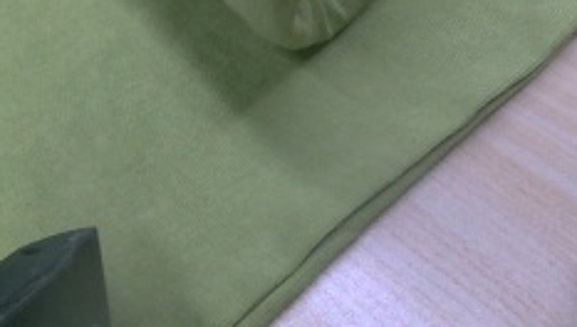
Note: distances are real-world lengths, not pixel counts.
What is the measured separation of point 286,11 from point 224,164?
3.4cm

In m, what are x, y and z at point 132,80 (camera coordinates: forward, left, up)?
(0.129, 0.036, 0.019)

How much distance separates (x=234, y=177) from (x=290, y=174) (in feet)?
0.039

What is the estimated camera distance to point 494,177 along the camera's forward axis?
111 mm

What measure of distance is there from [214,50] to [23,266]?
0.076 m

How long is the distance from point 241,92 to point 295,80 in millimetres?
13

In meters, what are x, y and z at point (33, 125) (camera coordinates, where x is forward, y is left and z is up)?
(0.124, 0.056, 0.008)

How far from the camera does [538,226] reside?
0.105 m

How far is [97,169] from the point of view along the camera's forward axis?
0.116 meters

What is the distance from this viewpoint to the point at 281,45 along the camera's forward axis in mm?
124

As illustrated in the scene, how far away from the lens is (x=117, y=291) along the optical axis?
10.2 cm

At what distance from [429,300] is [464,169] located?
30mm

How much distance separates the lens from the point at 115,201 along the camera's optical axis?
0.112 m

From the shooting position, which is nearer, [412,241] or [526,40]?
[412,241]

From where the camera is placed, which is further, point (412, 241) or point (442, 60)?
point (442, 60)

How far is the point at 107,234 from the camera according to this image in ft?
0.355

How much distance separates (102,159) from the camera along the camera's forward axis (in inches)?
4.64

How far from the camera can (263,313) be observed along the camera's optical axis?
0.098 metres

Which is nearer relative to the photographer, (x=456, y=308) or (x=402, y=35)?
(x=456, y=308)

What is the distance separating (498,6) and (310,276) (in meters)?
0.086

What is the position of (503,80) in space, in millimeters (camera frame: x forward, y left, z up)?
(125, -50, 19)
